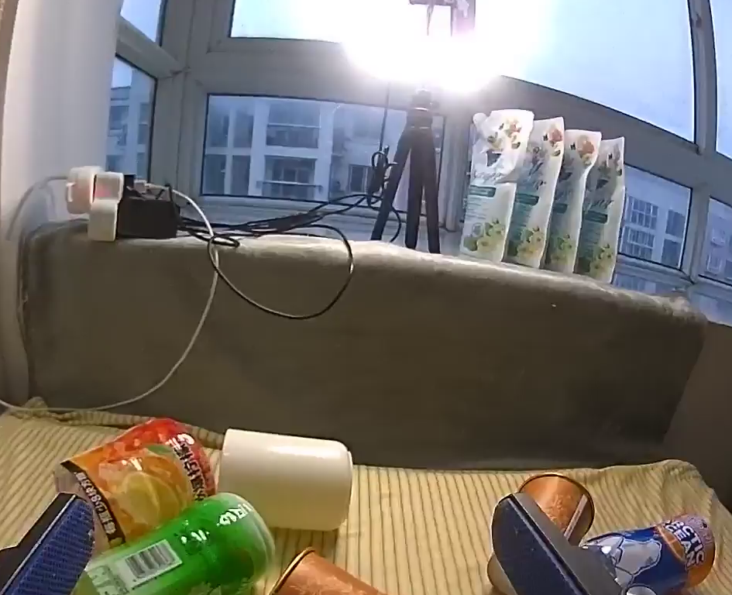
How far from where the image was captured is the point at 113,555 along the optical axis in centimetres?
20.2

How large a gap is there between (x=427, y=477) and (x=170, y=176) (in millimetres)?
1016

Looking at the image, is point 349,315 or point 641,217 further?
point 641,217

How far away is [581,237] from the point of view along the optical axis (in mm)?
707

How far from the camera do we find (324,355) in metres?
0.479

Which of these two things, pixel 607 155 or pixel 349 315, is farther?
pixel 607 155

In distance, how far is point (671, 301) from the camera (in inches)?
21.39

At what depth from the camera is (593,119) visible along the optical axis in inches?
49.11

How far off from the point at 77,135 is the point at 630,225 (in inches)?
58.69

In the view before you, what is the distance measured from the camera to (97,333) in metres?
0.454

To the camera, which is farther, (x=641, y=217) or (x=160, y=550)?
(x=641, y=217)

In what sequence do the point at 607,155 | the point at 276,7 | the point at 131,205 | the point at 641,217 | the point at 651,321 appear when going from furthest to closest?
the point at 641,217
the point at 276,7
the point at 607,155
the point at 651,321
the point at 131,205

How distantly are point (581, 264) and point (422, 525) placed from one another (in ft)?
1.682

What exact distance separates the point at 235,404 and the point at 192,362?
0.064m

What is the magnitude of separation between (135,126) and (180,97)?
6.20 inches

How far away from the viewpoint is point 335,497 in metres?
0.326

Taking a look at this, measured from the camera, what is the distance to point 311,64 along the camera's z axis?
115.5 centimetres

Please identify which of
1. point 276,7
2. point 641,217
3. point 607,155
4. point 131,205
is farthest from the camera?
point 641,217

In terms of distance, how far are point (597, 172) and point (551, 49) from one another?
2.573ft

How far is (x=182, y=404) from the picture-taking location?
470mm

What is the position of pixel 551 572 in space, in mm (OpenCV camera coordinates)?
(37, 49, 74)

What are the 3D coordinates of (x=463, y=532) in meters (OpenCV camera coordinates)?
(0.088, 0.194, 0.363)

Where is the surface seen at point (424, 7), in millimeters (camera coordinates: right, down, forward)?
(98, -418, 594)
